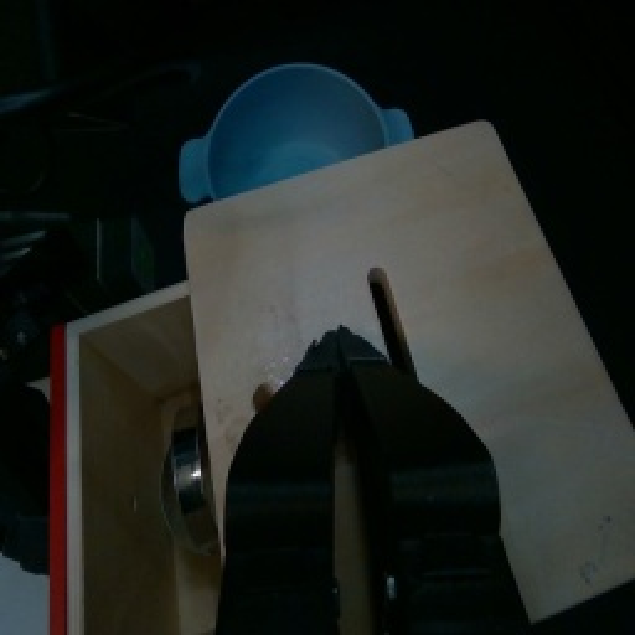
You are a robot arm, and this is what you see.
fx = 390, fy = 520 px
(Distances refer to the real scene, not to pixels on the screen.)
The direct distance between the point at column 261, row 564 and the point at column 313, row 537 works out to 1 centimetre.
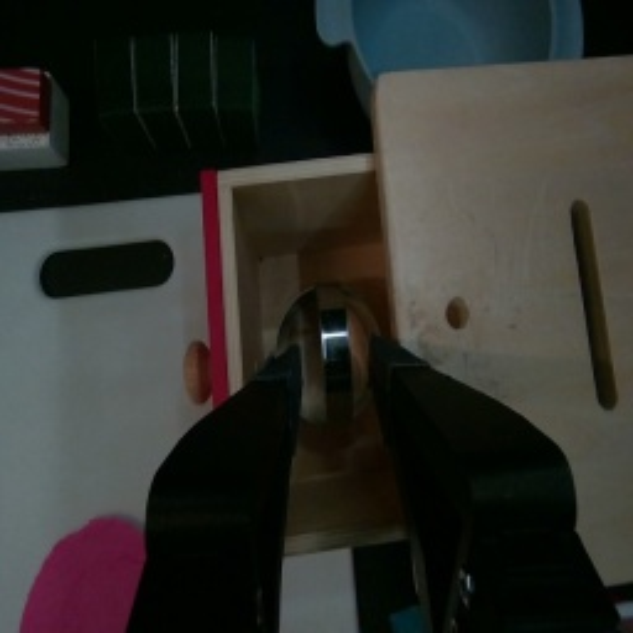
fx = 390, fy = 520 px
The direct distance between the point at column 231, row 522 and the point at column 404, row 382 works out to 5 centimetres.
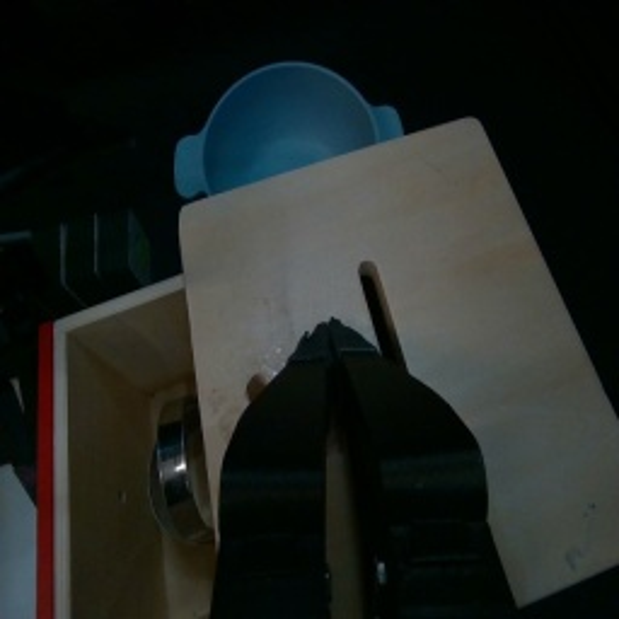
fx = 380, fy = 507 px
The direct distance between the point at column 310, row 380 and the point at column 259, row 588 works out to 4 centimetres.
